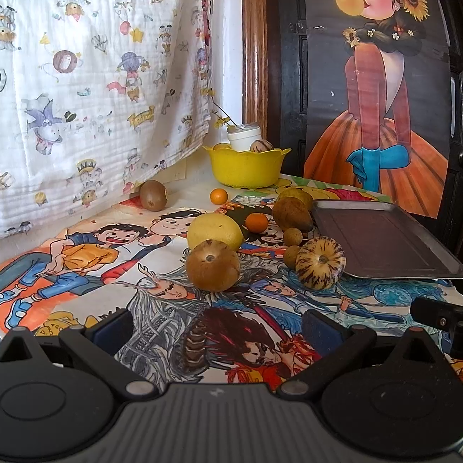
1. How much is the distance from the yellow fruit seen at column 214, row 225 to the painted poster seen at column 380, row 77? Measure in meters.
About 0.922 meters.
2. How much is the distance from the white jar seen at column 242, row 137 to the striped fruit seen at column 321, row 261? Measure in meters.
About 0.440 meters.
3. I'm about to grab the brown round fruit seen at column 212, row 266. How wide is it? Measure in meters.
About 0.047 meters.
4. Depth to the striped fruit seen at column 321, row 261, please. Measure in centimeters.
About 23.1 centimeters.
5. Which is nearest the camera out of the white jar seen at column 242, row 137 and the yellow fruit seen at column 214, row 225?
The yellow fruit.
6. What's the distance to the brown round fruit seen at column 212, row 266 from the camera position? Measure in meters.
About 0.228 meters.
